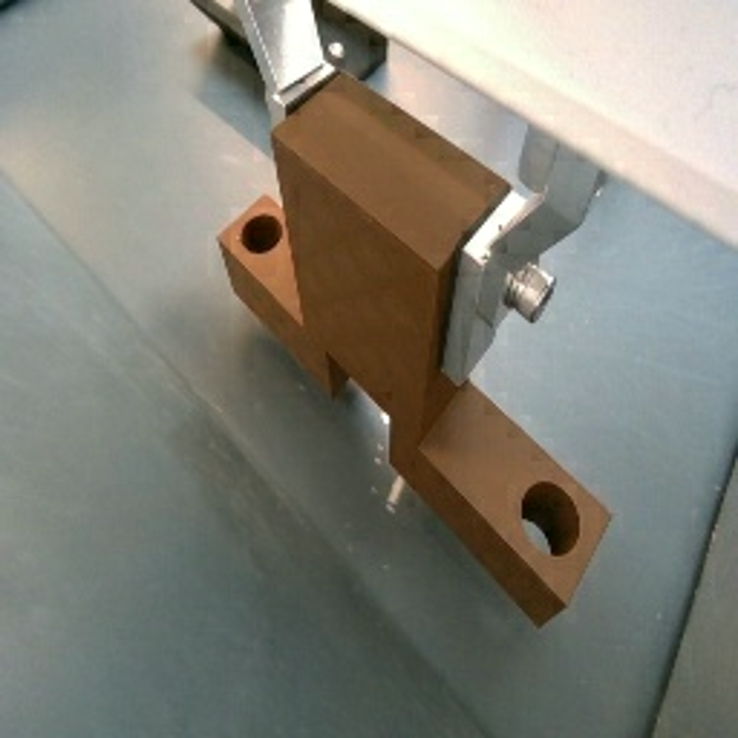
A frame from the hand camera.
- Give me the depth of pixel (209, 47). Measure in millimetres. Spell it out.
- Three hundred thirty-nine millimetres.
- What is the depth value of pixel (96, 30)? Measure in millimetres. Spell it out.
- Three hundred forty-eight millimetres.
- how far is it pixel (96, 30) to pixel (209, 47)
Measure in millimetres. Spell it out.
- Ninety-three millimetres.
